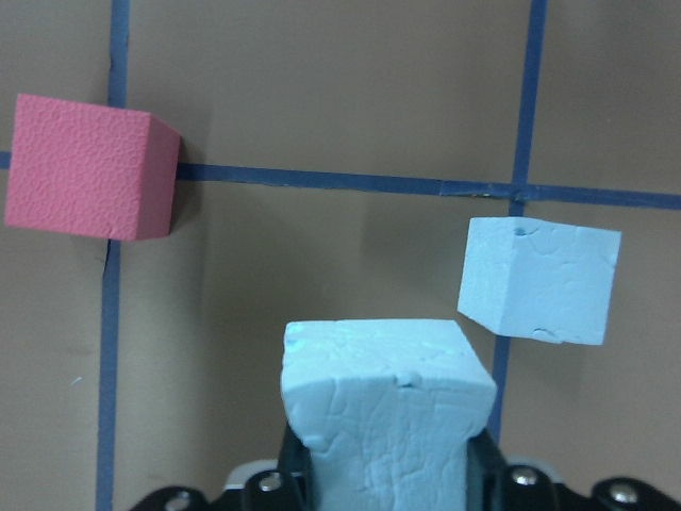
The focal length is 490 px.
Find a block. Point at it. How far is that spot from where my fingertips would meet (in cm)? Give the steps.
Where the fingertips would meet: at (381, 434), depth ≈ 16.0 cm
Block: at (93, 167), depth ≈ 22.8 cm
Ahead = object depth − fingertip depth = 22.8 − 16.0 = 6.8 cm
Right of the fingertips ≈ -12.8 cm
Down from the fingertips ≈ -9.9 cm
Distance = √(ahead² + right² + down²) = √(6.8² + (-12.8)² + (-9.9)²) = 17.6 cm
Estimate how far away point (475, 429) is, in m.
0.132
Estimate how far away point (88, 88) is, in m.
0.281
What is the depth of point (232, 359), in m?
0.302
